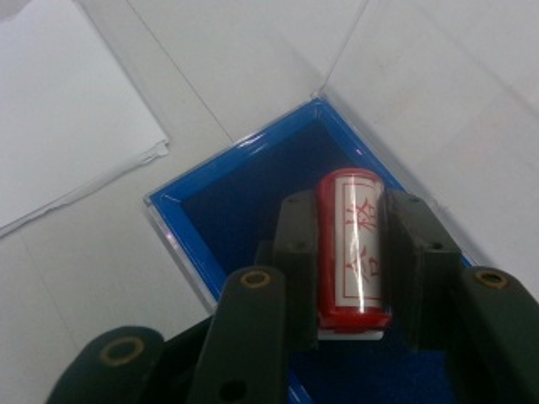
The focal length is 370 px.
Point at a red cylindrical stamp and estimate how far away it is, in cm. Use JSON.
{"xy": [349, 189], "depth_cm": 9.5}
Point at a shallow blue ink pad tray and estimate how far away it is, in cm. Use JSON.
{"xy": [214, 207], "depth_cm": 13.8}
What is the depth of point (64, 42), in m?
0.176
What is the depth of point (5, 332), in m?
0.130
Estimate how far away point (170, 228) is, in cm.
13.4
